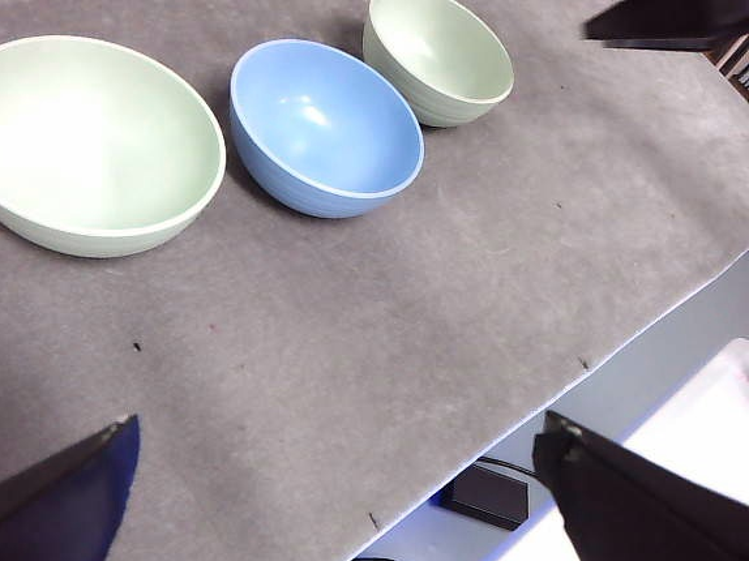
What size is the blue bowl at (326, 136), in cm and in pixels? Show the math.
Real span ≈ 13.3 cm
Opposite edges: (245, 54), (389, 198)
Span in pixels = √((389 - 245)² + (198 - 54)²) = 204 px
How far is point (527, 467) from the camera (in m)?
1.385
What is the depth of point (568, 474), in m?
0.114
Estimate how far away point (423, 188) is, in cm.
48.0
